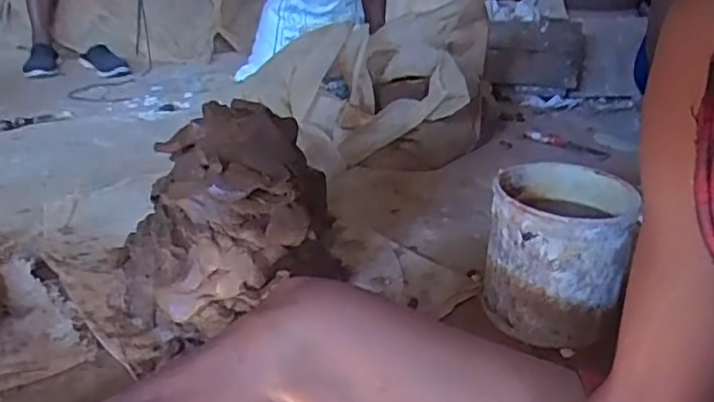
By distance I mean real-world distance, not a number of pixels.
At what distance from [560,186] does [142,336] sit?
0.579 meters

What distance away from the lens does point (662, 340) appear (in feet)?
1.098

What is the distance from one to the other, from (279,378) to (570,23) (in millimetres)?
1464

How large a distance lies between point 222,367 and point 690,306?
0.337 metres

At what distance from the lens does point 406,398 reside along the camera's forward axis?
1.525 ft

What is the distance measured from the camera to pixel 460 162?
4.163 feet

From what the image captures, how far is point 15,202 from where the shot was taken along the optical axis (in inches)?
42.95

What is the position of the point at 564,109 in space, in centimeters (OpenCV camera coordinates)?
(52.8, -23.3, 157.5)

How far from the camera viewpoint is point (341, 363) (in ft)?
1.568

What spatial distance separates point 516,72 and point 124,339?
46.12 inches

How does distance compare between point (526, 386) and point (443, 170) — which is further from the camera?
point (443, 170)

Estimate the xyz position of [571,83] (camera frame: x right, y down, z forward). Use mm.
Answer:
(555, -304, 1604)

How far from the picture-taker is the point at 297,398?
0.484 metres

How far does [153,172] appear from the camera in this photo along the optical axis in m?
1.205

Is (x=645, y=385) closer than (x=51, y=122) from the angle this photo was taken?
Yes

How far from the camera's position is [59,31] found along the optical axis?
7.125ft

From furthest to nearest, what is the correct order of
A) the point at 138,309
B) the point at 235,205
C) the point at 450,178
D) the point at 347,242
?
the point at 450,178
the point at 347,242
the point at 138,309
the point at 235,205

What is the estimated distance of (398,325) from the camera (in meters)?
0.483

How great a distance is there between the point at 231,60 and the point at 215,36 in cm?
15.6

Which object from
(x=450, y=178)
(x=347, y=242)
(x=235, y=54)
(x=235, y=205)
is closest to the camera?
(x=235, y=205)

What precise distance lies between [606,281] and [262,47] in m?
1.240

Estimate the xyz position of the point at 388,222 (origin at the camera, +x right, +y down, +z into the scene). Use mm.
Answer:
(54, 37, 1060)

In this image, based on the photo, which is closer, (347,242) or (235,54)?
(347,242)
